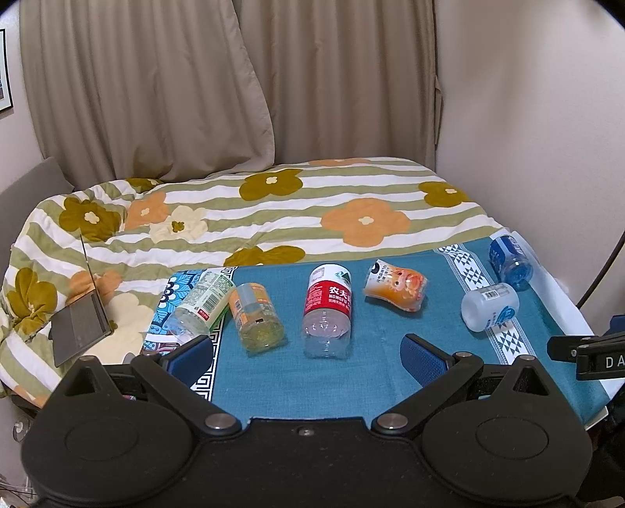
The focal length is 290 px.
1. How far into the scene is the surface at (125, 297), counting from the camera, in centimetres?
74.7 cm, roughly.
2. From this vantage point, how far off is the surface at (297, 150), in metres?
Its depth is about 1.436 m.
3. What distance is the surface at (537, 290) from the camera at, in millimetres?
Roughly 383 mm from the viewpoint.
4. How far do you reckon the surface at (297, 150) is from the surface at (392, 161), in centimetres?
About 49.7 cm.
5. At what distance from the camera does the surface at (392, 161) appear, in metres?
Its depth is about 1.347 m.
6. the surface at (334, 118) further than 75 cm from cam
yes
